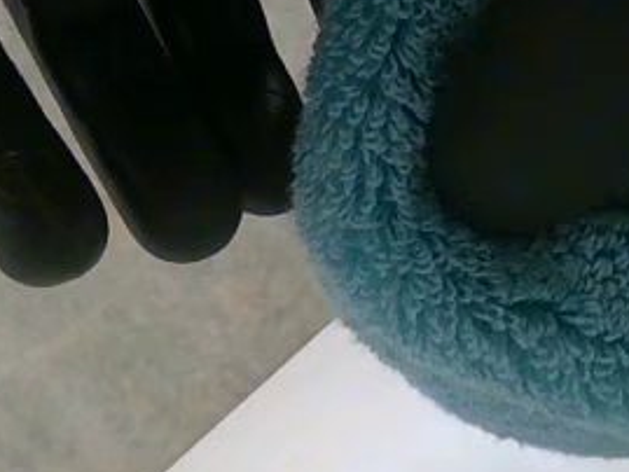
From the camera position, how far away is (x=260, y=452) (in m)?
0.562

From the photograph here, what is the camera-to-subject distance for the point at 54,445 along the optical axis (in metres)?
0.630

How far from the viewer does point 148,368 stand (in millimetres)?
634

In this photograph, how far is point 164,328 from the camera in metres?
0.632

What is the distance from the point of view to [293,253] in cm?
64.1
